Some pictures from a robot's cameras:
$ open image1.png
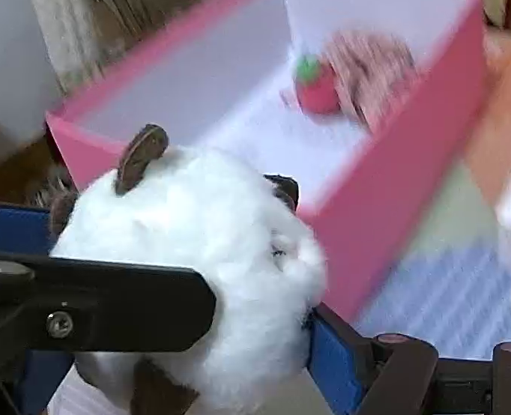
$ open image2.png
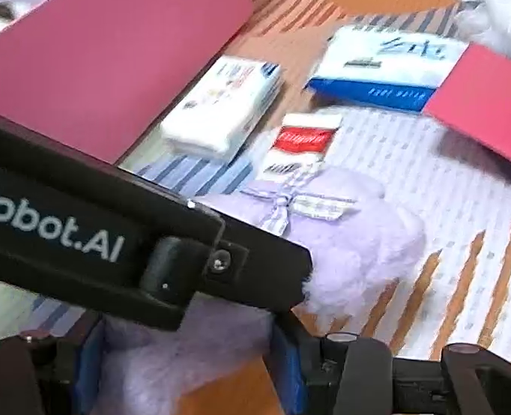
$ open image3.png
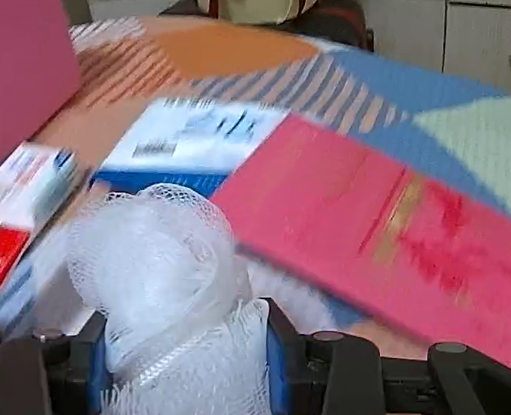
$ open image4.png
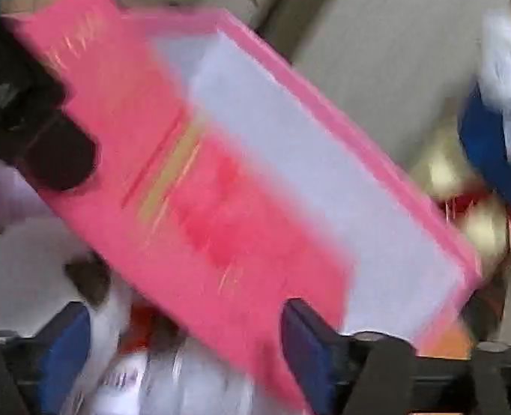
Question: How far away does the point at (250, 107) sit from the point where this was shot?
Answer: From the viewpoint of this photo, the point at (250, 107) is 33.3 cm away.

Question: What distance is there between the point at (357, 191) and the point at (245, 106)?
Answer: The distance from the point at (357, 191) to the point at (245, 106) is 8.7 cm.

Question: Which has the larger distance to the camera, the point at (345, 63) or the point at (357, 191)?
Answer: Of the point at (345, 63) and the point at (357, 191), the more remote from the camera is the point at (345, 63).

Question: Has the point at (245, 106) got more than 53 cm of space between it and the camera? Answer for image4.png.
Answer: no

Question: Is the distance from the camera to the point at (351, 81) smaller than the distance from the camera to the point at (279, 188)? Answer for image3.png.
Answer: no

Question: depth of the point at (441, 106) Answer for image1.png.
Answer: The point at (441, 106) lies at roughly 35.8 cm from the camera.

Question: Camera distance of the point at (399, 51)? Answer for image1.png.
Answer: The distance from the camera to the point at (399, 51) is 46.4 cm.

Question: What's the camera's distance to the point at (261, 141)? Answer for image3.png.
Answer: The distance between the lens and the point at (261, 141) is 28.0 cm.

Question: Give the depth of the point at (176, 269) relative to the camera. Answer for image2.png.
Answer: The distance between the lens and the point at (176, 269) is 8.4 cm.

